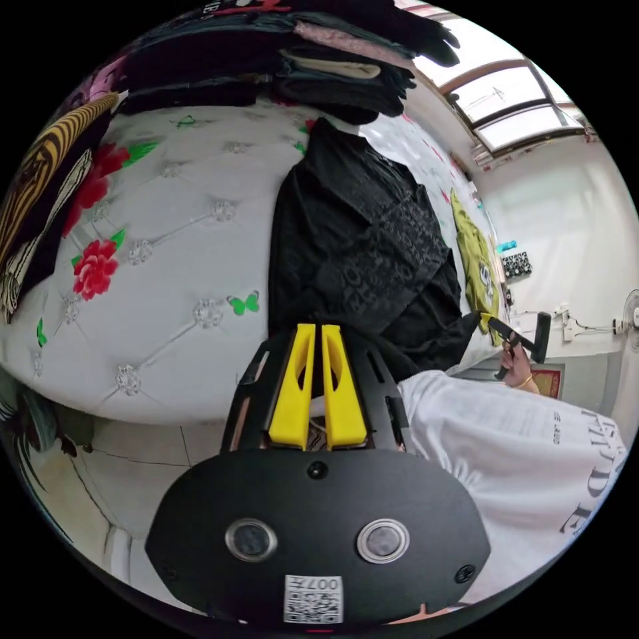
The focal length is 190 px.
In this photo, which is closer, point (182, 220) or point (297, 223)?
point (182, 220)

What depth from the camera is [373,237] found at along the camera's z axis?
28.0 centimetres

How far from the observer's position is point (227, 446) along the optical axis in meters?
0.06

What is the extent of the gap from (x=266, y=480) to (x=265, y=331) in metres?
0.16

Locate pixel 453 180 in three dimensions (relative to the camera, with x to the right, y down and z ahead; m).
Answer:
(0.801, -0.868, 0.751)

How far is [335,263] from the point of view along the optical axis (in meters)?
0.24

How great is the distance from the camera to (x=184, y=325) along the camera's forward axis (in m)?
0.15

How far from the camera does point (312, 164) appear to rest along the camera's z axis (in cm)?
23.5

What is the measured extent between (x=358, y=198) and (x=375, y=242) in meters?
0.09

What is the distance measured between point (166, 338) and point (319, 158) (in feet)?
1.14

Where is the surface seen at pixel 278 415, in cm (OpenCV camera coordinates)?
(-1.6, 3.5, 6.6)

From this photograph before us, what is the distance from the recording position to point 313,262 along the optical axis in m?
0.22

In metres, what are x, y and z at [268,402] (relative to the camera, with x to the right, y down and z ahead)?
(-0.021, 0.031, 0.070)

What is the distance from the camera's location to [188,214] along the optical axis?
0.514ft

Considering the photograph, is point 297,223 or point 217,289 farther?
point 297,223

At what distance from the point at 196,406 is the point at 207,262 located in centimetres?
14.3

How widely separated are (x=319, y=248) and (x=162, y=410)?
25.6 cm

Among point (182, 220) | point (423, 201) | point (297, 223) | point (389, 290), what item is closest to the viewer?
point (182, 220)

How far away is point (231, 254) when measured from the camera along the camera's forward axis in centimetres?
17.9

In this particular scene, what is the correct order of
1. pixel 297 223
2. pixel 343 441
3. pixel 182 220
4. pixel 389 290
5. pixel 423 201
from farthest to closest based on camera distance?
1. pixel 423 201
2. pixel 389 290
3. pixel 297 223
4. pixel 182 220
5. pixel 343 441

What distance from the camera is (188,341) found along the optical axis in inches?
5.81

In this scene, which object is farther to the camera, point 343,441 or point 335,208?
point 335,208

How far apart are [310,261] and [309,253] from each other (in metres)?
0.01
